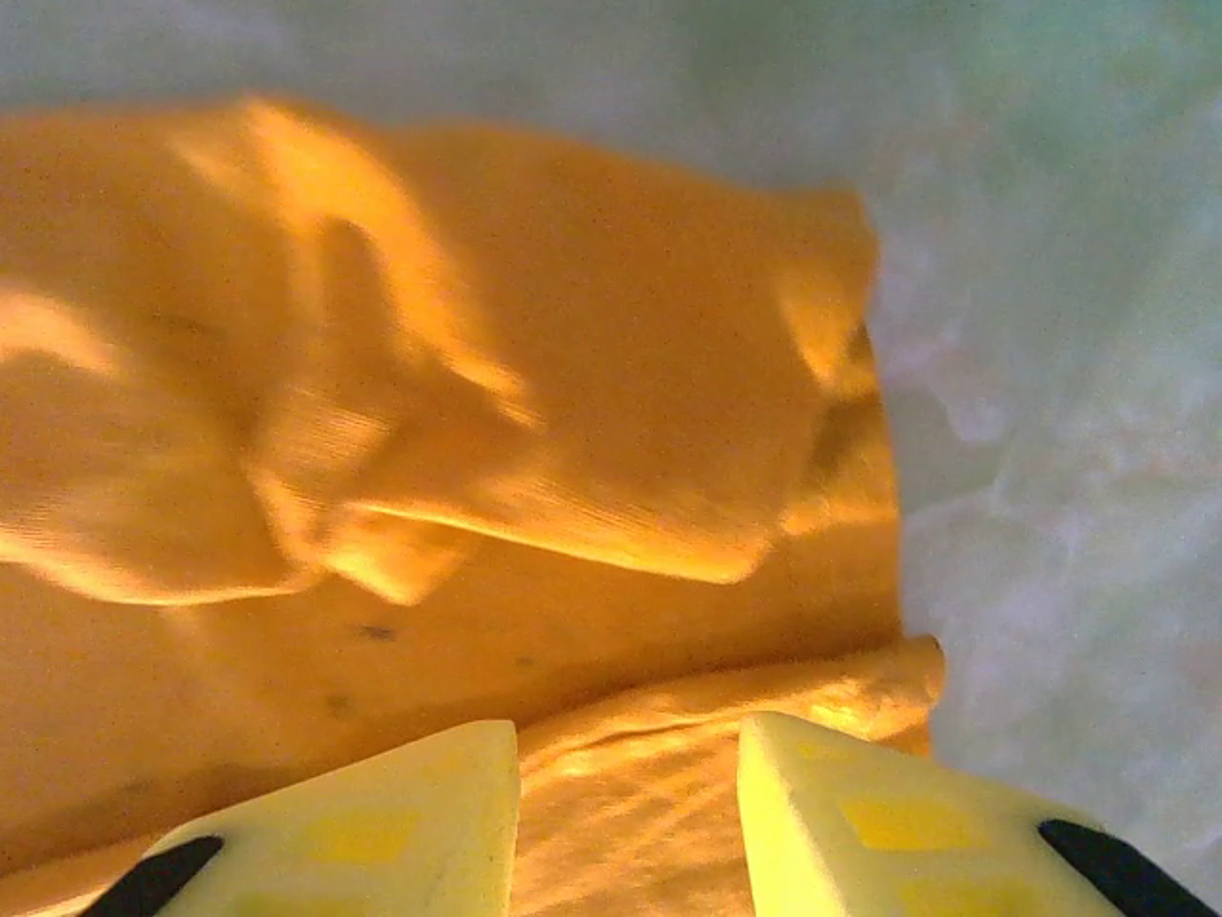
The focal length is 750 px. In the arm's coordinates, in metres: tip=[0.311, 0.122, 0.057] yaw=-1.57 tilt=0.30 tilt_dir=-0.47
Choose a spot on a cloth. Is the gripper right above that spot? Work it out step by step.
Cloth: pixel (405, 434)
Where the gripper would land: (595, 627)
Error right in the image ≈ -0.028 m
Error up in the image ≈ 0.039 m
Image right, in the arm's axes = (cos(yaw), sin(yaw)) = (cos(-1.57), sin(-1.57)) = (0.001, -1.000)
Image up, in the arm's axes = (-sin(yaw), cos(yaw)) = (1.000, 0.001)
Move = error right × image right + error up × image up = -0.028 × (0.001, -1.000) + 0.039 × (1.000, 0.001) = (0.039, 0.028) m
New position = tip + move = (0.311, 0.122) + (0.039, 0.028) = (0.350, 0.150) m
Distance to move = √(0.039² + 0.028²) = 0.048 m
Lined up (within 0.02 m)? 0.048 ≥ 0.02, so no
